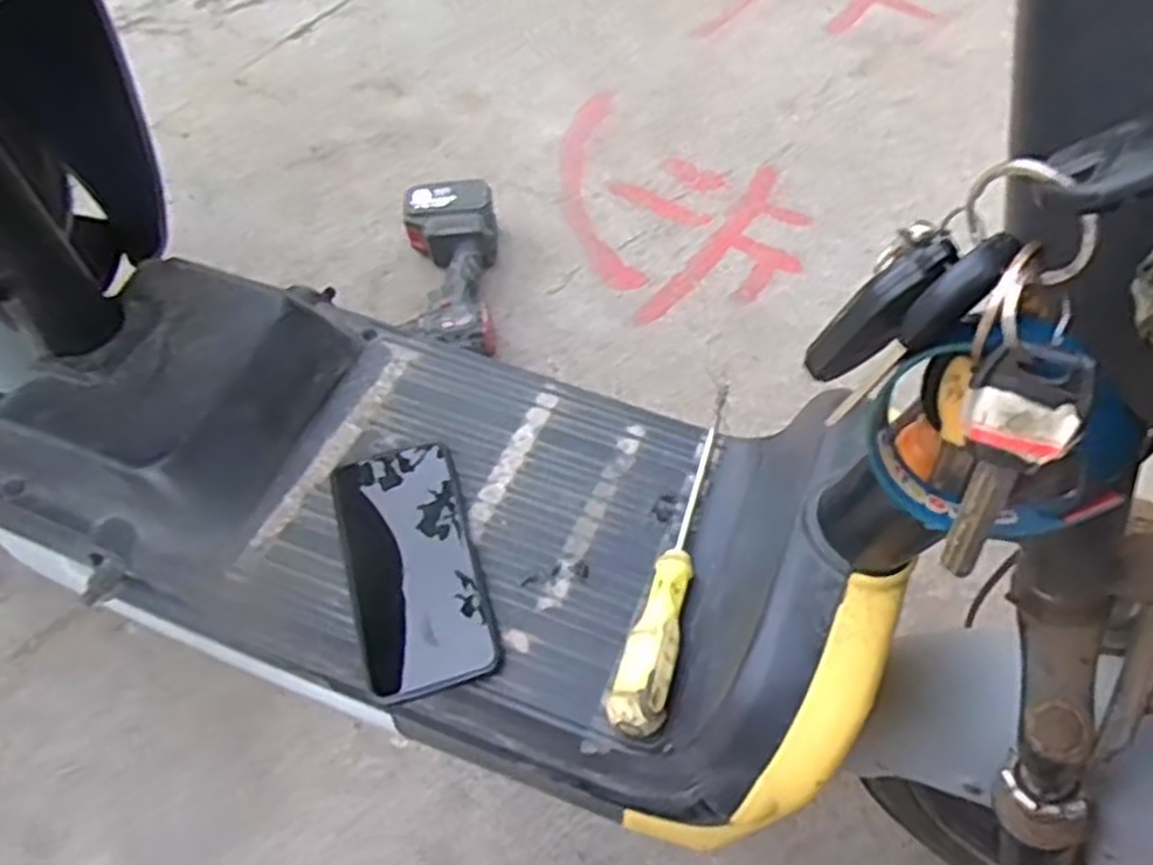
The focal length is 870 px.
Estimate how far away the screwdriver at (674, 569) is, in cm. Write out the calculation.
Edges: (722, 382), (645, 738)
Real span parallel to the image plane ≈ 22.8 cm
Span in the image = √((722 − 645)² + (738 − 382)²) = 364 px
Distance from the camera = focal length × real span ÷ span in the image = 870 × 22.8 ÷ 364 = 54.5 cm
